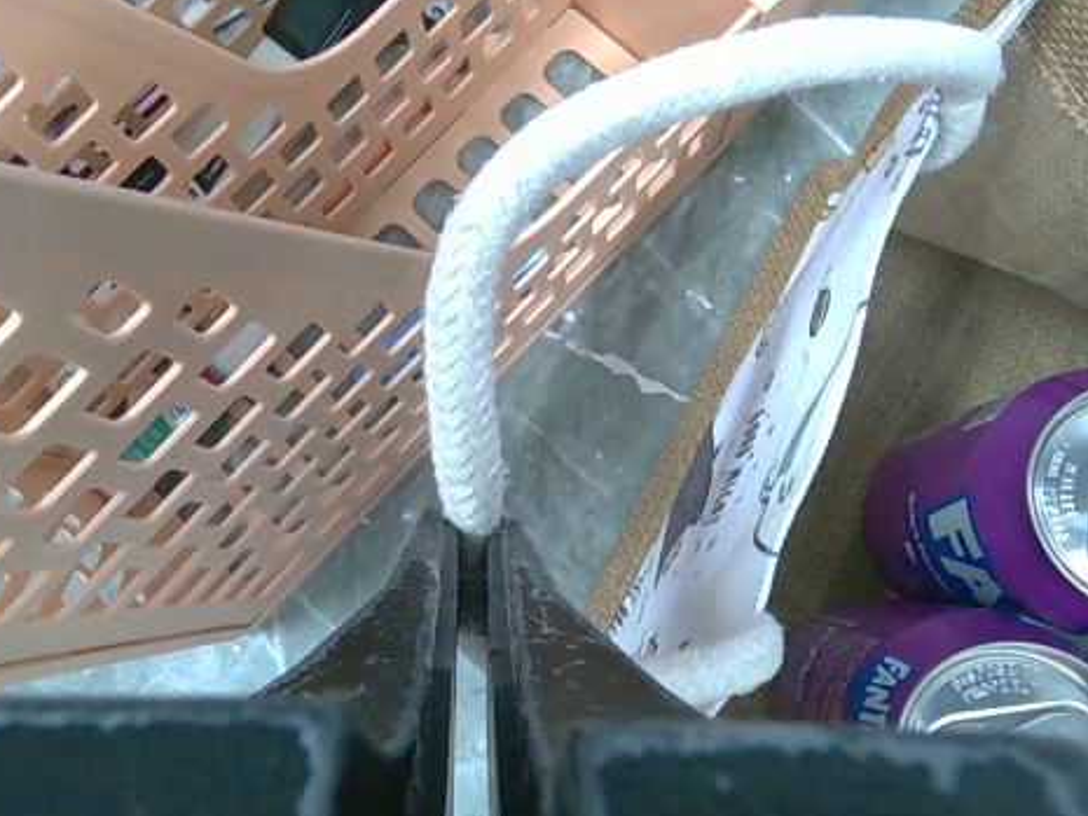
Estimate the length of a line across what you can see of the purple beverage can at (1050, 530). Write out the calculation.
Actual span ≈ 5.6 cm
Opposite edges: (1050, 379), (1050, 623)
Span in pixels = 623 − 379 = 244 px
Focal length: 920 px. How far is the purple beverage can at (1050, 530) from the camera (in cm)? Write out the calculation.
Depth = focal length × actual span ÷ span in pixels = 920 × 5.6 ÷ 244 = 21.1 cm
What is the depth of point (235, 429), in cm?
19.6
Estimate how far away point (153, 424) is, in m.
0.18
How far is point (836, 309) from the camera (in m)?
0.18
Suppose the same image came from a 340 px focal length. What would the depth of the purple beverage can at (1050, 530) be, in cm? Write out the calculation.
Depth = focal length × actual span ÷ span in pixels = 340 × 5.6 ÷ 244 = 7.8 cm
